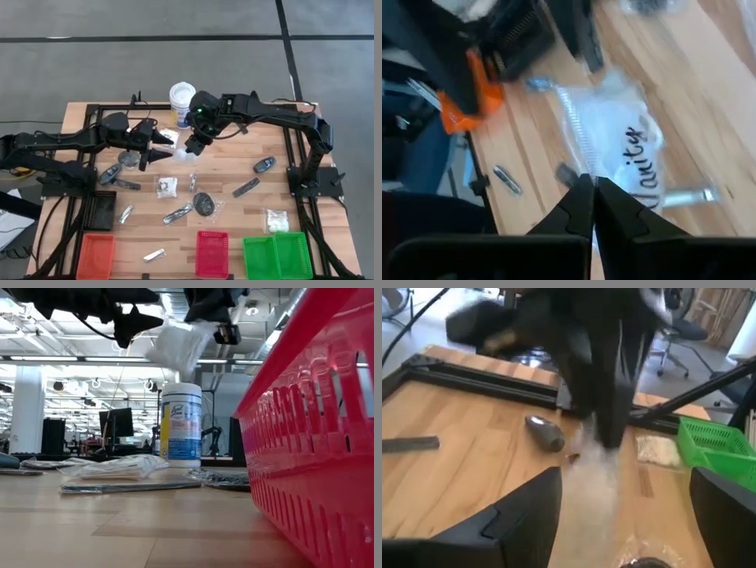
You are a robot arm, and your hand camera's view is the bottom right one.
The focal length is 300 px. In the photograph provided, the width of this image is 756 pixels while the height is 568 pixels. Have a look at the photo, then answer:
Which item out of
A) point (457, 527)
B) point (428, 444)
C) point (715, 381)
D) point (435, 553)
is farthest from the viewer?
point (715, 381)

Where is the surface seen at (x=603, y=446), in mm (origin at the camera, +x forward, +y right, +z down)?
(153, 18, 9)

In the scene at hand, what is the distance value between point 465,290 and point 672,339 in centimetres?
275.7

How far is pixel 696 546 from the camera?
42.4 centimetres

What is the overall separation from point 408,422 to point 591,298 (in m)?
0.49

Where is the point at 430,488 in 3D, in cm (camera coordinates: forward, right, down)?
(42.9, -18.7, 8.3)

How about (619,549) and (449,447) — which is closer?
(619,549)

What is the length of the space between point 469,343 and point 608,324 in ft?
0.30

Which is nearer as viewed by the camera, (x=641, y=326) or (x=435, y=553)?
(x=435, y=553)

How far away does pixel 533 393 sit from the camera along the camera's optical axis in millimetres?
676

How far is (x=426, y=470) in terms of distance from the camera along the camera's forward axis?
1.490 feet

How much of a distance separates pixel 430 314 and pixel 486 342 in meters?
3.66

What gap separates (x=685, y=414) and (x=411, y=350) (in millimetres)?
2549

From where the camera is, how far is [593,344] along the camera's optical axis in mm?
146

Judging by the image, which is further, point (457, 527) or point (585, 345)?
point (585, 345)

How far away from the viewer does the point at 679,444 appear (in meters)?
0.63

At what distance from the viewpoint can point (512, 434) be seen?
562 millimetres

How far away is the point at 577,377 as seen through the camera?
156 millimetres

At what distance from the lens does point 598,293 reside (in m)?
0.13

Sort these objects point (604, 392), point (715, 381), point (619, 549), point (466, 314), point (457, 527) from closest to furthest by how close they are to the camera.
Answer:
1. point (457, 527)
2. point (604, 392)
3. point (466, 314)
4. point (619, 549)
5. point (715, 381)

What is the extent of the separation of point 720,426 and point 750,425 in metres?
0.07

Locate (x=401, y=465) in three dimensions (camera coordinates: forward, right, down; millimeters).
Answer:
(452, -236, 54)

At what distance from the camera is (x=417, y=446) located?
49.0 centimetres
